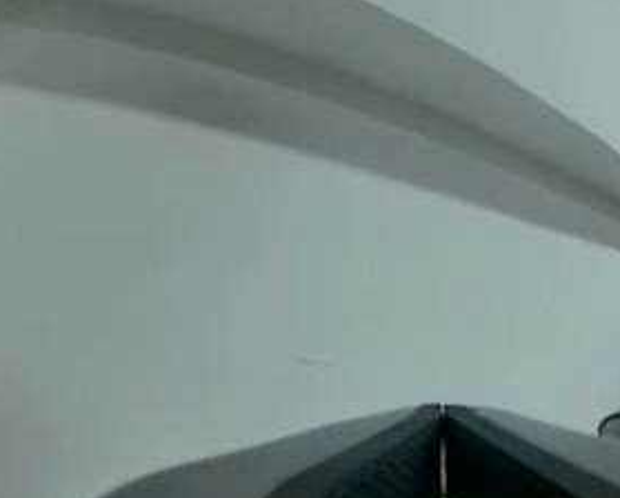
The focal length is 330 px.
Q: Is the spot at pixel (398, 367) or the spot at pixel (172, 401) the nearer one?
A: The closer one is the spot at pixel (172, 401).
Q: Range to the spot at pixel (216, 96)?
A: The spot at pixel (216, 96) sits about 465 mm away.
Q: Has the spot at pixel (145, 172) got more than 300 mm of space between it and the camera? True or false?
A: true
Q: The spot at pixel (552, 390) is how far from the camera?
A: It's 544 mm away.
Q: how far away is the spot at pixel (552, 390) from the spot at pixel (145, 172)
A: Straight line: 808 mm.
Q: How far away does the spot at pixel (545, 36) sit from the point where this was shot?
A: Looks like 436 mm.
